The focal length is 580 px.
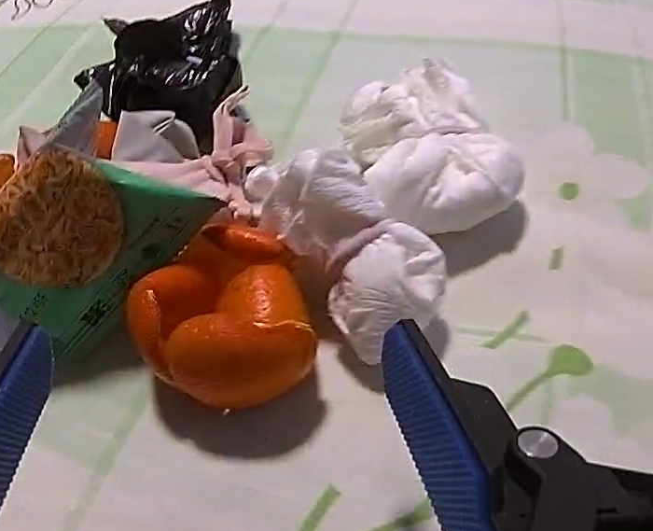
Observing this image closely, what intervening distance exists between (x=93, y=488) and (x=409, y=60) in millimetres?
253

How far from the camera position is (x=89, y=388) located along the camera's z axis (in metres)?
0.19

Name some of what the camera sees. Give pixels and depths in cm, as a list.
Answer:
- green-and-white patterned bedspread (548, 412): 17.0 cm

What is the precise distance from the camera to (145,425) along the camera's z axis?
0.18m

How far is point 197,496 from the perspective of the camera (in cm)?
16.4

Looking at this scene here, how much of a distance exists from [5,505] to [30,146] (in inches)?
5.56

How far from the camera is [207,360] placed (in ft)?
0.52

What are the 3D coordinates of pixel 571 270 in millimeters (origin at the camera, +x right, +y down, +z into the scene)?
(92, 4, 202)

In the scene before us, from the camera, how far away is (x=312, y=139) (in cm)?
26.4

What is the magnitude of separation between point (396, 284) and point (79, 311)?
0.11 meters

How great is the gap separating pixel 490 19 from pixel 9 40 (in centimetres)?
33.9

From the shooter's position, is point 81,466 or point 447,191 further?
point 447,191

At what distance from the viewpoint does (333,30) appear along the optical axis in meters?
0.32

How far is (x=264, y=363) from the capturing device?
0.16 meters

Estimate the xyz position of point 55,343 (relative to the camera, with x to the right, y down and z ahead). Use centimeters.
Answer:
(-9.5, 3.1, 18.8)

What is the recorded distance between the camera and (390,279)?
0.566ft

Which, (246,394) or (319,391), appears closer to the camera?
(246,394)

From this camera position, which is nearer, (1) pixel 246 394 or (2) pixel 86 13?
(1) pixel 246 394
